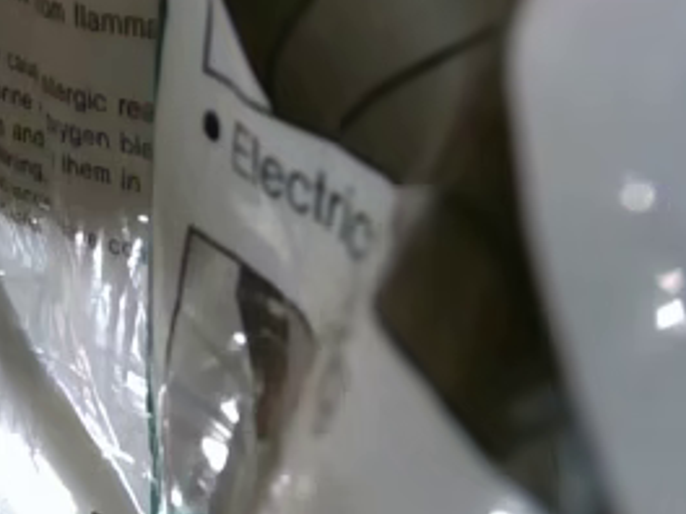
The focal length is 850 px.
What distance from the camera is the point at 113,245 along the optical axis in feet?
0.288

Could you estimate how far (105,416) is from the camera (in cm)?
9.7

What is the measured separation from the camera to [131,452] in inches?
3.83

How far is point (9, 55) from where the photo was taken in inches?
3.31

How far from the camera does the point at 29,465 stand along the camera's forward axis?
104 millimetres

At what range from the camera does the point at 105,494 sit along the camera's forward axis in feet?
0.334

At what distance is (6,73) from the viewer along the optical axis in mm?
85

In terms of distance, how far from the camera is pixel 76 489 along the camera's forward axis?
0.338ft
